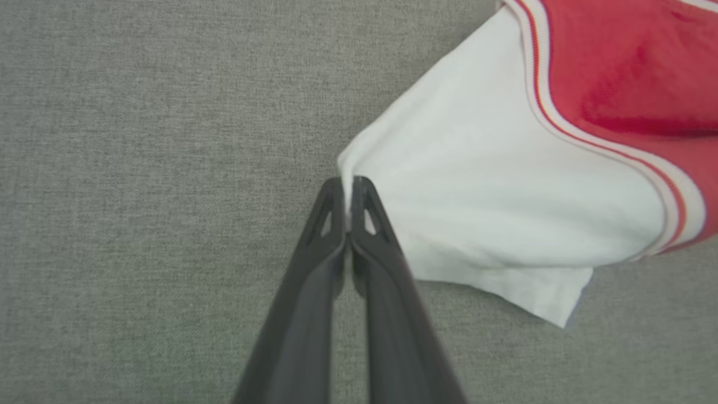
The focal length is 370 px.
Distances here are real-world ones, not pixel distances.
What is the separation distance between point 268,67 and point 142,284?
0.10m

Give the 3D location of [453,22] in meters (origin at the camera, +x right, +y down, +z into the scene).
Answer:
(0.047, -0.089, 0.175)

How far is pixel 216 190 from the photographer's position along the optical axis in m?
0.14

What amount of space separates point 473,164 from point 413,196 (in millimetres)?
29

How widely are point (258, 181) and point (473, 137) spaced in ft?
0.29

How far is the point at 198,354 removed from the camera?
0.13 m

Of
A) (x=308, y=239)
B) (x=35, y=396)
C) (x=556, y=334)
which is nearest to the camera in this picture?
(x=308, y=239)

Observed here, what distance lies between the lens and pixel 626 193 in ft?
0.47

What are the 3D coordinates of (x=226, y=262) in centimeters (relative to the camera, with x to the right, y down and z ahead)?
(-5.0, 2.3, 13.7)

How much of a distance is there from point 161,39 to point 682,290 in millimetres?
261

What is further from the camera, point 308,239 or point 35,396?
point 35,396

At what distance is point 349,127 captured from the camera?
0.504ft

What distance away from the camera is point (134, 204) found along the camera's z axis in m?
0.13

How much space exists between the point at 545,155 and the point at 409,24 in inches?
3.41

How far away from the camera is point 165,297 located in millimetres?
131

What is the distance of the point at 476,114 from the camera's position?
0.488 feet

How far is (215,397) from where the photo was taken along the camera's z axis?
131 millimetres

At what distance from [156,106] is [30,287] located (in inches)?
3.16

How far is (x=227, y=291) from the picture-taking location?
0.445 feet

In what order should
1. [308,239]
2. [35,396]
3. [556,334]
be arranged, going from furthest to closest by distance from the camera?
[556,334], [35,396], [308,239]

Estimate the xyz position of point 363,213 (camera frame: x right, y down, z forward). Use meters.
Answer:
(0.001, 0.003, 0.091)

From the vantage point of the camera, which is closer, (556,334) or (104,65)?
(104,65)
